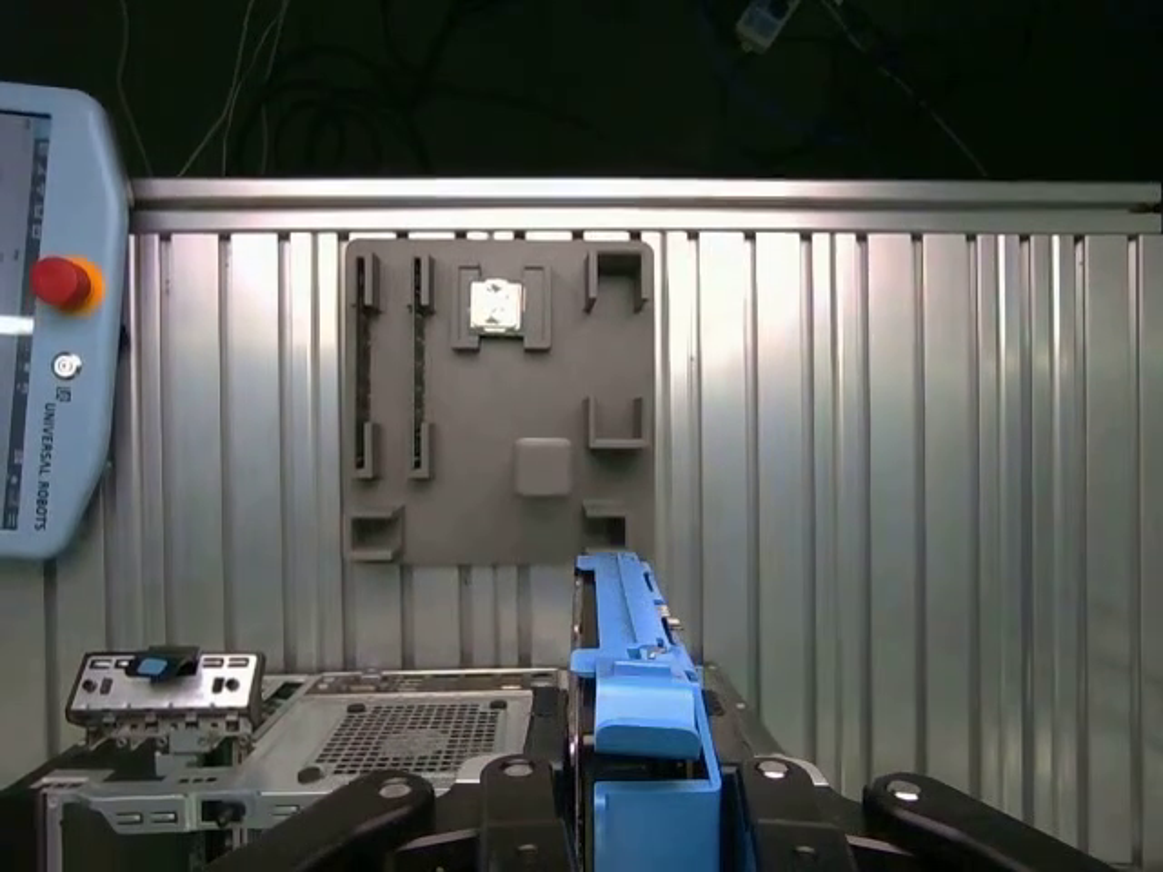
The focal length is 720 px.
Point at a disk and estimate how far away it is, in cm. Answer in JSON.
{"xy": [629, 676], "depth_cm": 13.3}
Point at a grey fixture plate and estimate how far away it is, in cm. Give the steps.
Location: (500, 400)
Edge pixels: (498, 242), (498, 565)
Size in the image = 565 - 242 = 323 px
Real size: about 21.6 cm
Distance from the camera = focal length * real size / size in the image = 720 * 21.6 / 323 = 48.1 cm
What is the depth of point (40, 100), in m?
0.440
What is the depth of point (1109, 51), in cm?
135.8
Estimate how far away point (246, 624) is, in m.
0.482
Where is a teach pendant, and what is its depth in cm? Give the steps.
Location: (46, 327)
Edge pixels: (64, 89), (64, 547)
Size in the image = 547 - 89 = 458 px
Real size: about 28.5 cm
Distance from the camera = focal length * real size / size in the image = 720 * 28.5 / 458 = 44.8 cm
